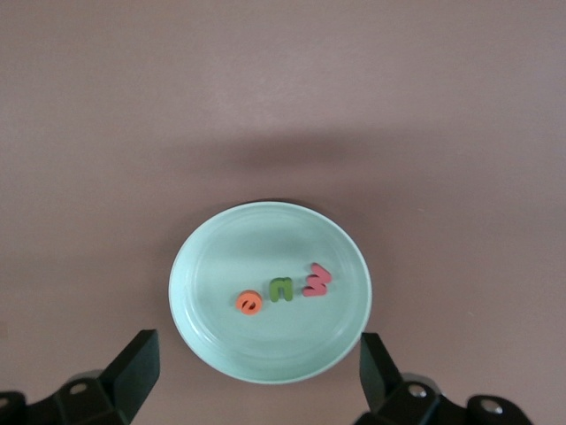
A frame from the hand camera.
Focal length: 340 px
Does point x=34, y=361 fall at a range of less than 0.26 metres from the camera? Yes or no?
No.
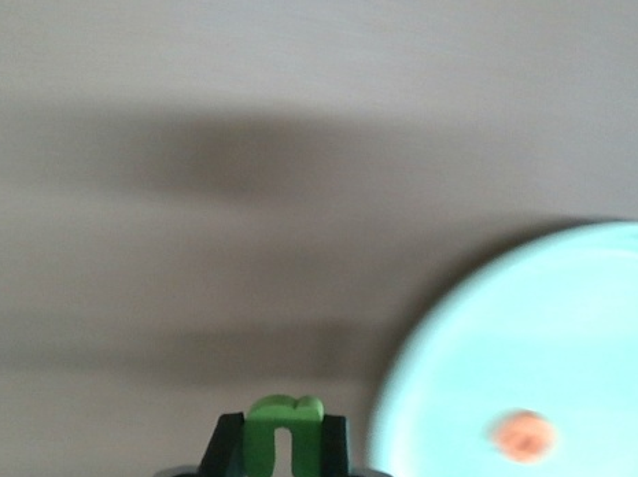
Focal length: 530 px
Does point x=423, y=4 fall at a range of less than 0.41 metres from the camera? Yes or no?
Yes.
